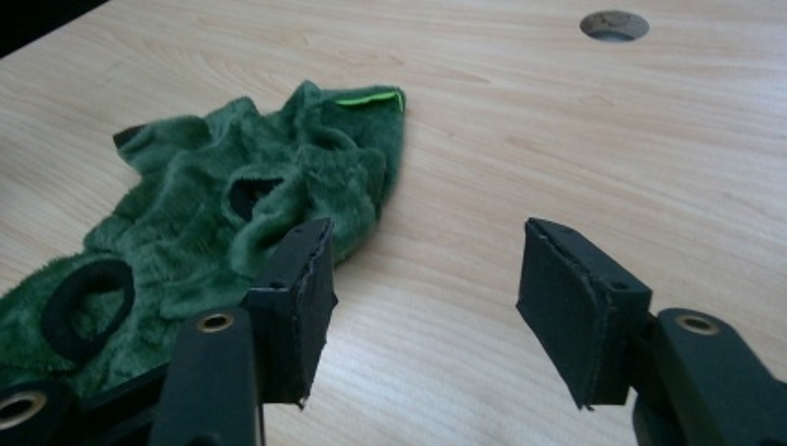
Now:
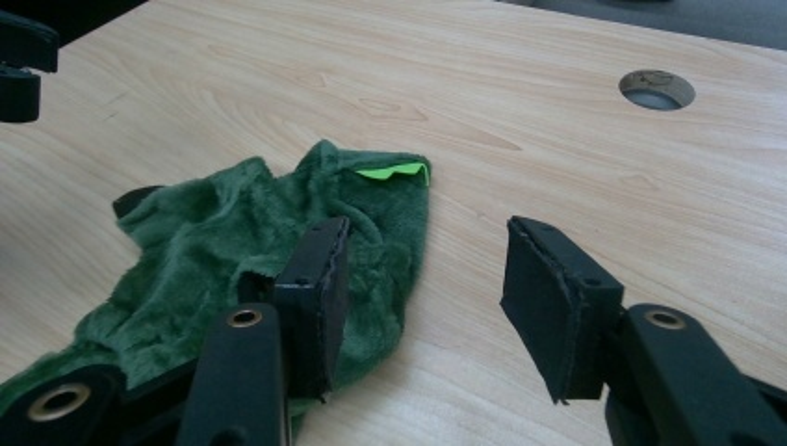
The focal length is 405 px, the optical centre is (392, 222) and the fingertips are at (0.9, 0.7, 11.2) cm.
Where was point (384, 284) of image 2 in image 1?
[360, 175]
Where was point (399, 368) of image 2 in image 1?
[379, 259]
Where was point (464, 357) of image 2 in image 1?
[437, 246]
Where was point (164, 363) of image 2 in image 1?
[165, 254]
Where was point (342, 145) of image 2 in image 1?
[324, 86]
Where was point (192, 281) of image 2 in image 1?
[188, 194]
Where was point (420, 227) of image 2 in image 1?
[395, 142]
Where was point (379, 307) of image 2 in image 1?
[355, 190]
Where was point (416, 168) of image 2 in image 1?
[390, 94]
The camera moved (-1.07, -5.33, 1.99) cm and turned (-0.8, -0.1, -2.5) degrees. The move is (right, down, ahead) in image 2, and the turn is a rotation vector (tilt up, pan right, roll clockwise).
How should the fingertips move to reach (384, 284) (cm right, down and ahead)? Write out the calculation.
Match in image 1: (360, 175)
Lens distortion: small
Without the rotation = (360, 175) rotated by (0.8, 0.1, 2.5) degrees = (363, 168)
Shift in y = 168 - 284 = -116 px
Pixels from centre = 168 - 222 = -54 px
Depth = (focal length * move down - pixels from centre * move ahead) / shift = (405 * (-5.33) - (-54) * 1.99) / (-116) = (-2158.65 - (-107.46)) / (-116) = -2051.19 / (-116) = 17.7 cm
Right of the camera = (x - centre x) * depth / focal length = (384 - 392) * 17.7 / 405 = -0.3 cm
Down from the camera = (y - centre y) * depth / focal length = (284 - 222) * 17.7 / 405 = 2.7 cm
Offset = (right, down, depth) - fingertips = (-0.3, 2.7, 17.7) - (0.9, 0.7, 11.2) = (-1.2, 2.0, 6.5) cm
Would the fingertips close on that exact spot? no
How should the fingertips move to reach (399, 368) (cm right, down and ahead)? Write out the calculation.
Match in image 1: (379, 259)
Lens distortion: small
Without the rotation = (379, 259) rotated by (0.8, 0.1, 2.5) degrees = (378, 253)
Shift in y = 253 - 368 = -115 px
Pixels from centre = 253 - 222 = 31 px
Depth = (focal length * move down - pixels from centre * move ahead) / shift = (405 * (-5.33) - 31 * 1.99) / (-115) = (-2158.65 - 61.69) / (-115) = -2220.34 / (-115) = 19.3 cm
Right of the camera = (x - centre x) * depth / focal length = (399 - 392) * 19.3 / 405 = 0.3 cm
Down from the camera = (y - centre y) * depth / focal length = (368 - 222) * 19.3 / 405 = 7.0 cm
Offset = (right, down, depth) - fingertips = (0.3, 7.0, 19.3) - (0.9, 0.7, 11.2) = (-0.6, 6.3, 8.1) cm
Would the fingertips close on that exact spot? no
